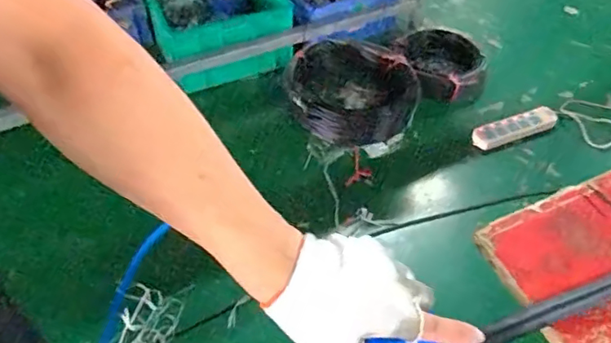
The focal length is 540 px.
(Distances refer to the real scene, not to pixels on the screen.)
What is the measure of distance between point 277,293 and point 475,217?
3.703 feet

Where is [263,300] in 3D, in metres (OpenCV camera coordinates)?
(-0.032, 0.099, 0.413)

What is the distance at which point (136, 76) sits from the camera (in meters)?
0.39

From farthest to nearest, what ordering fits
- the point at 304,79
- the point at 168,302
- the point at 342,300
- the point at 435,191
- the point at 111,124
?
1. the point at 304,79
2. the point at 435,191
3. the point at 168,302
4. the point at 342,300
5. the point at 111,124

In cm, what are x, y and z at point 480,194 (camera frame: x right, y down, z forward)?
(49.8, 6.5, 149.2)

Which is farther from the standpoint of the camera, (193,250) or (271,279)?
(193,250)

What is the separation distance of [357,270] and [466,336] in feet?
0.34

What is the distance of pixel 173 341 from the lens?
122.9cm

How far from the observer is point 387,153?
1650 mm

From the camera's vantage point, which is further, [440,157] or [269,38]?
[269,38]

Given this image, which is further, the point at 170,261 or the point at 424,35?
the point at 424,35

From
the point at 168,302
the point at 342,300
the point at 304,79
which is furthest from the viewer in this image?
the point at 304,79

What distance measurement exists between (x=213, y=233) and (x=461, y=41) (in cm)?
169.4

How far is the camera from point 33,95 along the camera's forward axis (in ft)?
1.19

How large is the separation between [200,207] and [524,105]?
1.58m

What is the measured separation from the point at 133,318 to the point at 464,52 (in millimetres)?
1370

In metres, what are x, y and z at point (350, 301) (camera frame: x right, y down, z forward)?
(0.036, 0.104, 0.424)

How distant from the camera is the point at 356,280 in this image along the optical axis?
16.97 inches

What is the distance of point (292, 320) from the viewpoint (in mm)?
425

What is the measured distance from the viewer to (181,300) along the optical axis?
128.5 cm

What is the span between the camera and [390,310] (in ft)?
1.37

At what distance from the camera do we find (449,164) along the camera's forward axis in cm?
159.0
